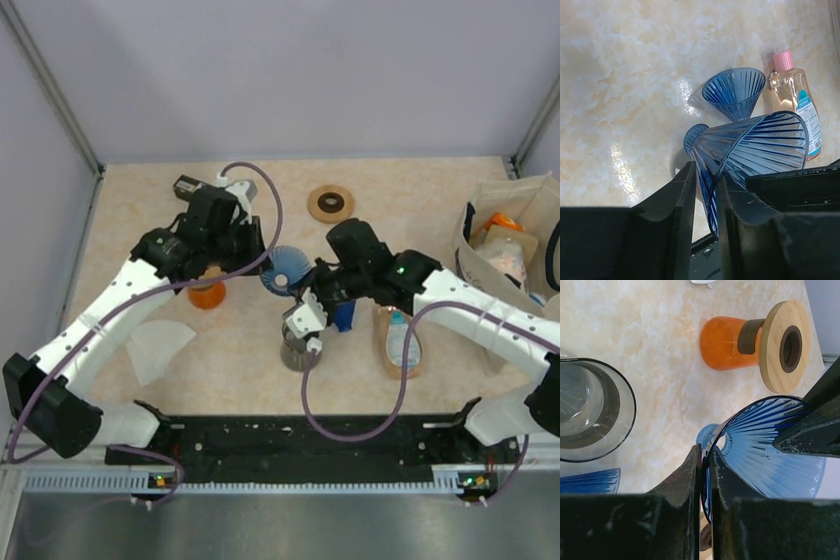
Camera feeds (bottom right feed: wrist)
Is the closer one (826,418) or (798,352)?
(826,418)

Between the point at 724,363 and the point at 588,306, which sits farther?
the point at 724,363

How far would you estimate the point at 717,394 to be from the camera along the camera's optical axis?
0.427 metres

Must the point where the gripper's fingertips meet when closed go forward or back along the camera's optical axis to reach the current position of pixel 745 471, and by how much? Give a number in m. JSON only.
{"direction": "forward", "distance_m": 0.031}

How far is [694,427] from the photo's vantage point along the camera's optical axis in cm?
40.7

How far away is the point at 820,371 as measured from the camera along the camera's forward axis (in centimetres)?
73.5

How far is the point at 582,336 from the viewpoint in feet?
0.860

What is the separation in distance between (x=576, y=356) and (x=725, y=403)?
269 mm

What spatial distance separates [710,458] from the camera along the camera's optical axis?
12.1 centimetres

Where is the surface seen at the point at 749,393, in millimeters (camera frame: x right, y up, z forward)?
(109, 58, 494)

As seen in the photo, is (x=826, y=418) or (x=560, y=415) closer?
(x=826, y=418)

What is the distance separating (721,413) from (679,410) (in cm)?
10.3

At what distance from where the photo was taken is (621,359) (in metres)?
0.297

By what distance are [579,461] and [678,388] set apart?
22.3 centimetres

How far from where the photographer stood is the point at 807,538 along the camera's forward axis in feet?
0.096

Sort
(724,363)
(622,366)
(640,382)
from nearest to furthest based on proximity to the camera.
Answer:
(622,366)
(640,382)
(724,363)

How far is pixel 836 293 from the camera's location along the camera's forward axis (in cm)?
57.5

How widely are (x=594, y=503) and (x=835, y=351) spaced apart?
34.57 inches

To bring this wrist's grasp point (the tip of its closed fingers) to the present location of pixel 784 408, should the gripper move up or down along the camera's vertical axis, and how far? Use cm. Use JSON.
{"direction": "up", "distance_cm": 2.9}

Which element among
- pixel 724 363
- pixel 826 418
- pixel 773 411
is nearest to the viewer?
pixel 826 418

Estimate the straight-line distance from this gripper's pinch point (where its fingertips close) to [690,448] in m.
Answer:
0.265

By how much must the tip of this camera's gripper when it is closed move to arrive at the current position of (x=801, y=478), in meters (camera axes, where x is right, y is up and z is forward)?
(0.071, -0.022, 0.017)

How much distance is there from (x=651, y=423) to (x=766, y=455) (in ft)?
0.695

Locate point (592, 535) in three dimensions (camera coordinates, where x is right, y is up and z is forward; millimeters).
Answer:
(-14, -16, 31)

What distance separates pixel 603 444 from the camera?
7.12 inches

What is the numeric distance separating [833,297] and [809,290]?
65mm

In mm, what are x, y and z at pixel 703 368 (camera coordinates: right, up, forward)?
(6, 88, 390)
